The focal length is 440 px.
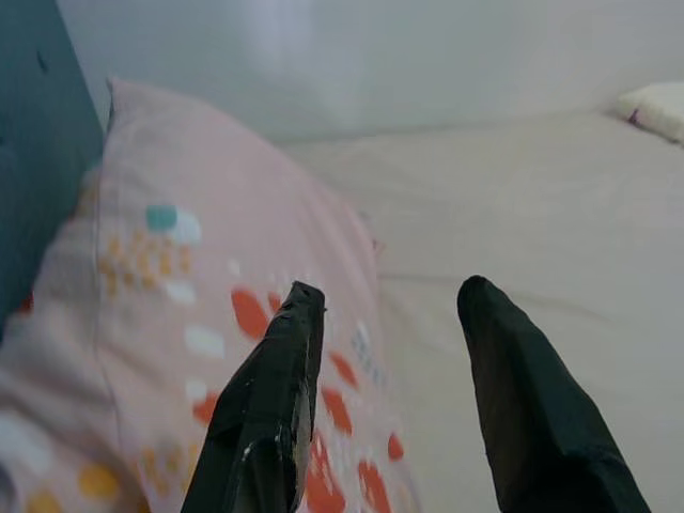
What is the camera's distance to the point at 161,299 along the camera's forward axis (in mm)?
228

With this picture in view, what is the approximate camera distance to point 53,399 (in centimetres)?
17.9

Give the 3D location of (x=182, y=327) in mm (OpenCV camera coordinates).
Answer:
(-83, 36, 220)

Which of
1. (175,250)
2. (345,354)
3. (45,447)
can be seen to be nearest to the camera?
(45,447)

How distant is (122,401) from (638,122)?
4.148 ft

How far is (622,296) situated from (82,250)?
0.618m

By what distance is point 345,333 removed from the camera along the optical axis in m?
0.336

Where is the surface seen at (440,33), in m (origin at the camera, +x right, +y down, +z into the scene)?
(0.189, -0.443, 0.857)

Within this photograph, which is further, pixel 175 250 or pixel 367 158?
pixel 367 158

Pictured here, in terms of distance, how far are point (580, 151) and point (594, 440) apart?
1.011 metres

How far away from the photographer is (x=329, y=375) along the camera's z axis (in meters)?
0.274

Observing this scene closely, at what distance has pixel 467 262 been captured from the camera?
0.608 meters

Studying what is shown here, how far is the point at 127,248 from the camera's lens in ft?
0.836

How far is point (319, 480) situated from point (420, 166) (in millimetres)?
697

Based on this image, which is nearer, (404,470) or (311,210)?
(404,470)

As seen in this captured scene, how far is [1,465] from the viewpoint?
159 millimetres

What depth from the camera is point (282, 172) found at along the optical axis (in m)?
0.423

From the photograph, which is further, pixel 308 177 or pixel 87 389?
pixel 308 177

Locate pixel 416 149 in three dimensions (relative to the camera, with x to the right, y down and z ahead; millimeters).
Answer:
(141, -215, 870)

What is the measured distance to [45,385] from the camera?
185 millimetres

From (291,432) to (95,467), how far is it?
0.462ft

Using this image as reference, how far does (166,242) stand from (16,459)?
0.437 ft

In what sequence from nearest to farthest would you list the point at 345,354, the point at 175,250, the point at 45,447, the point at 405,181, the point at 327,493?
the point at 45,447 → the point at 327,493 → the point at 175,250 → the point at 345,354 → the point at 405,181
